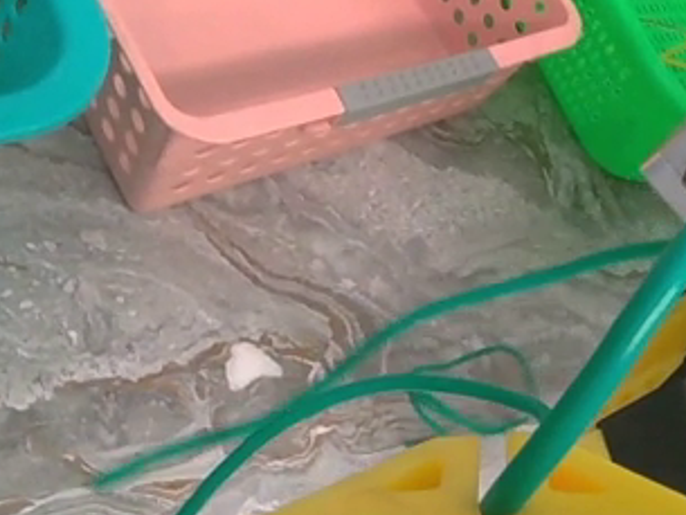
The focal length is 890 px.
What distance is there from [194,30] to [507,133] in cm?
16.7

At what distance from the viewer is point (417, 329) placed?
39.0 centimetres

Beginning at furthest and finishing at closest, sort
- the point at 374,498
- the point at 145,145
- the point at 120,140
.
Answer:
1. the point at 120,140
2. the point at 145,145
3. the point at 374,498

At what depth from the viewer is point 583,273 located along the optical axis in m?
0.439

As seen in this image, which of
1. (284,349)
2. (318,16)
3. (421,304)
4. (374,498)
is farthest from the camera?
(318,16)

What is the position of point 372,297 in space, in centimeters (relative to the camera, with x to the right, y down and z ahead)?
(1.3, 1.7, 38.8)

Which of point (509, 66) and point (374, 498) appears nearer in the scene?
point (374, 498)

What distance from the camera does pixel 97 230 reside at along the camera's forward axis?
13.96 inches

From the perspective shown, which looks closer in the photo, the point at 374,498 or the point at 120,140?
the point at 374,498

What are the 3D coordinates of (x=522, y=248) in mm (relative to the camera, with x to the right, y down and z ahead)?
(89, -4, 431)

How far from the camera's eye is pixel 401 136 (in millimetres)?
430

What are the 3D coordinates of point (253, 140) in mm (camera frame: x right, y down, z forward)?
(-33, -44, 333)

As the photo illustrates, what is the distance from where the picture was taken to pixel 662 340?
30.6 cm

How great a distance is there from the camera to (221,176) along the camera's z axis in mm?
360

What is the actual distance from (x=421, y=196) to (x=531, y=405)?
4.32 inches

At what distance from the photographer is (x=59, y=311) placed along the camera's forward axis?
1.107 feet

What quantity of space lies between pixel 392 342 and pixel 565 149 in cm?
16.3

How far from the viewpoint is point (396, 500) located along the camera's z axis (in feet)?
0.258

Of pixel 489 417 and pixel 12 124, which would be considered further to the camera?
pixel 489 417

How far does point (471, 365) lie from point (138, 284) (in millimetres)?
144

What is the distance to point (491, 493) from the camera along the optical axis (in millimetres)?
77

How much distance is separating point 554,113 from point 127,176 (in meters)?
0.243

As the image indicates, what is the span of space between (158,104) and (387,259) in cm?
14.4
